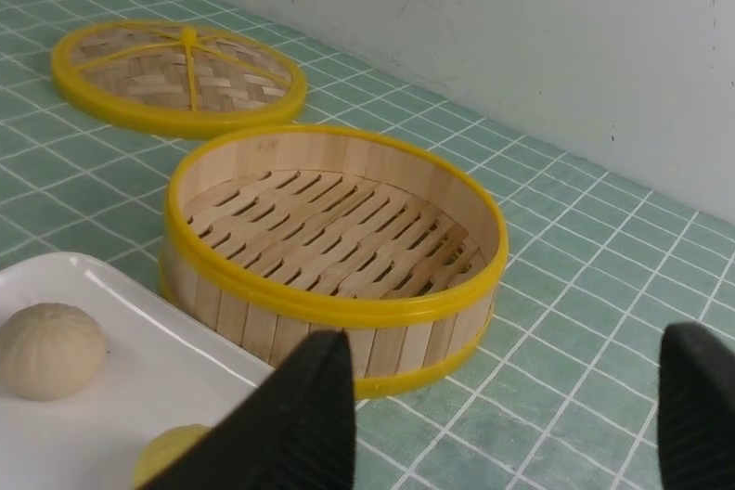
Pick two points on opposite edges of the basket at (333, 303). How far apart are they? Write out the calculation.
Real size ≈ 22.0 cm
Edge pixels: (166, 190), (493, 311)
Size in pixels = √((493 − 166)² + (311 − 190)²) = 349 px
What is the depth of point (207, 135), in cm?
72.4
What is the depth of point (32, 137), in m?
0.663
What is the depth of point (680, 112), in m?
0.817
